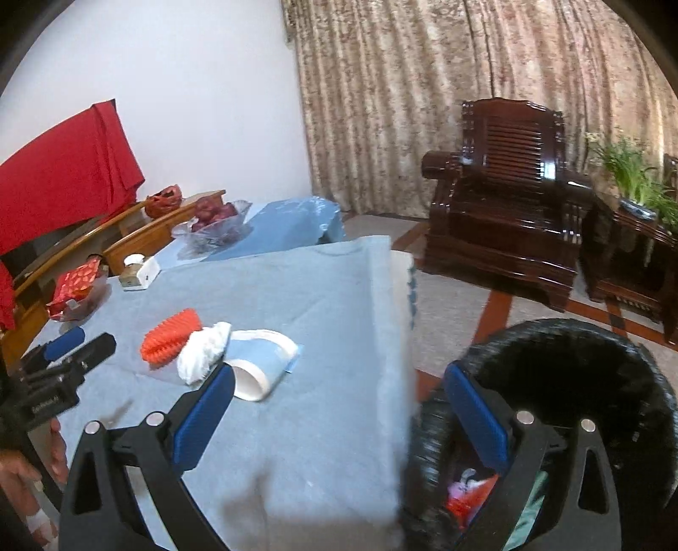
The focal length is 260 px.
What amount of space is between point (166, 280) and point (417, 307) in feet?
3.202

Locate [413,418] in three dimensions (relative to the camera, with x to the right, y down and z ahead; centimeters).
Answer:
(6.6, 11.5, 20.4)

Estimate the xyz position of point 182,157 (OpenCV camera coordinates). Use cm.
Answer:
(-110.3, -91.9, 141.4)

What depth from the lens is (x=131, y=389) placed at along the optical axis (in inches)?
10.57

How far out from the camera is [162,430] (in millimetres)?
56

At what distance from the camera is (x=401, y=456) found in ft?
0.550

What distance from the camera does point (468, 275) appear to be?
4.140 feet

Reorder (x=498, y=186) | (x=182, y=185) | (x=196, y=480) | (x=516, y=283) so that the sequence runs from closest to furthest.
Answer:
(x=196, y=480), (x=516, y=283), (x=498, y=186), (x=182, y=185)

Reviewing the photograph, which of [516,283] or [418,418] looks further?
[516,283]

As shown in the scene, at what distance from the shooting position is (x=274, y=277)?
0.458 m

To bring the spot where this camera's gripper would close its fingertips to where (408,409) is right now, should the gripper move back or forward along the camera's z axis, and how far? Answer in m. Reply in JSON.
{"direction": "forward", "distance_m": 0.083}

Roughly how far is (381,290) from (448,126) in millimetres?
1818

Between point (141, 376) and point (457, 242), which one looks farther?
point (457, 242)

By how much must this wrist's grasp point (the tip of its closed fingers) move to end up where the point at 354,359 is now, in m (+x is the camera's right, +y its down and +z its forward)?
(0.015, 0.039, 0.144)

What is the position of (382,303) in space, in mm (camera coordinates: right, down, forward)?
(53, 18, 319)

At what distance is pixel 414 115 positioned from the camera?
1.630m

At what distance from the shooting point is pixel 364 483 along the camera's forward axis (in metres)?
0.159

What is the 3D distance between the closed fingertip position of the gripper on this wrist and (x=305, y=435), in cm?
13.0

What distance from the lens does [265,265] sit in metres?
0.489

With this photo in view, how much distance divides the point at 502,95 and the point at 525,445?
1955 millimetres

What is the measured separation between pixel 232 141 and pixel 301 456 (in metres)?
2.163

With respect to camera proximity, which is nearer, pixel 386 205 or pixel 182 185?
pixel 182 185

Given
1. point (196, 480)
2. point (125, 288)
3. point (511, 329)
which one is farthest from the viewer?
point (125, 288)

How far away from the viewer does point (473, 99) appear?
1247mm

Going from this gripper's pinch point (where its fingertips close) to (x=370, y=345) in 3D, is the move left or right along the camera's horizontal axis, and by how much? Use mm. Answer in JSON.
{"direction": "right", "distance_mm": 32}

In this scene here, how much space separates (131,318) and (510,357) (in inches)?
26.48

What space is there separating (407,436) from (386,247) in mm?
326
